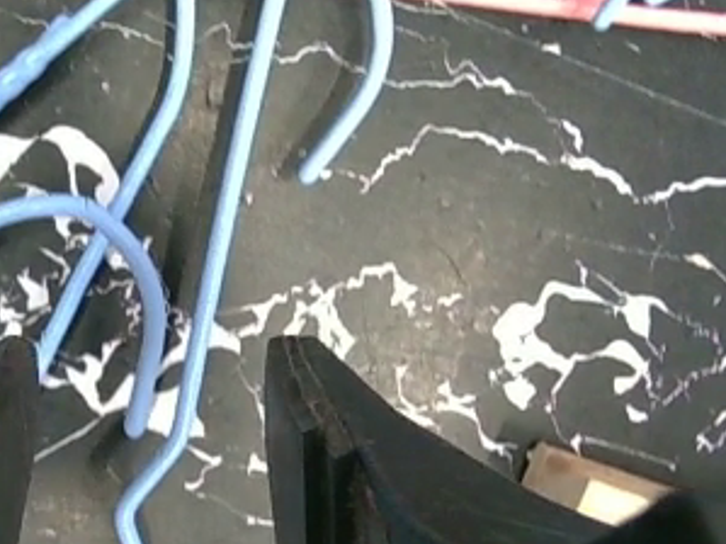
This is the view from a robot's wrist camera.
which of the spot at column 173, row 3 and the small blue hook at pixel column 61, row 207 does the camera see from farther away the spot at column 173, row 3
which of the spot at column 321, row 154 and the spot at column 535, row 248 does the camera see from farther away the spot at column 535, row 248
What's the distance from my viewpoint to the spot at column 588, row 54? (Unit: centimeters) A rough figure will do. ~23 cm
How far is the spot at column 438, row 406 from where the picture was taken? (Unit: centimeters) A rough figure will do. ~23 cm
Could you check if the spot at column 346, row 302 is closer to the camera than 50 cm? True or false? true
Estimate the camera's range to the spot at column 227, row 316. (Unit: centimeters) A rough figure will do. ~21 cm
